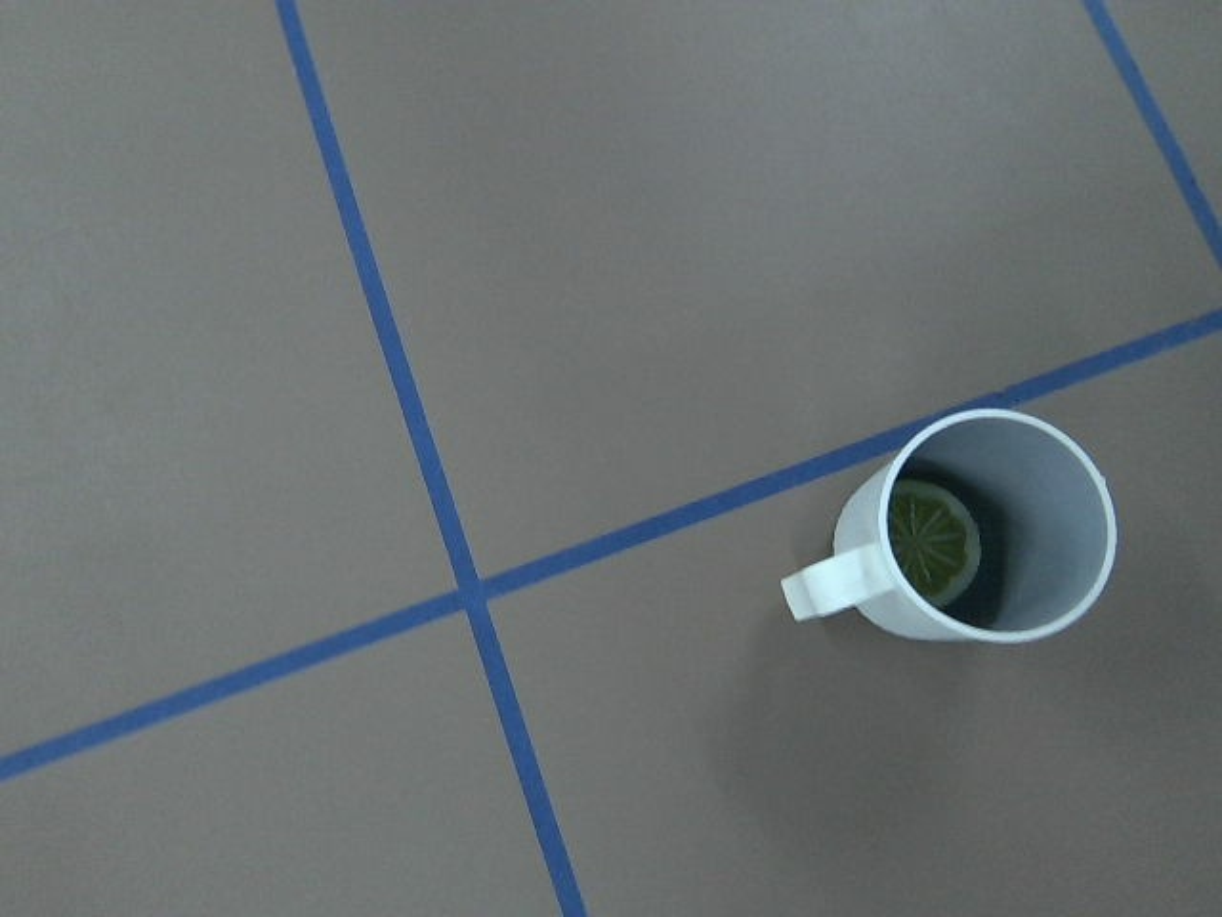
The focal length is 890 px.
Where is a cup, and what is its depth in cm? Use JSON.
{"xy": [1028, 486], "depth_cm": 36.3}
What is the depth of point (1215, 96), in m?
0.45
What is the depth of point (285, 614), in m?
0.41
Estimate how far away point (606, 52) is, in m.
0.47
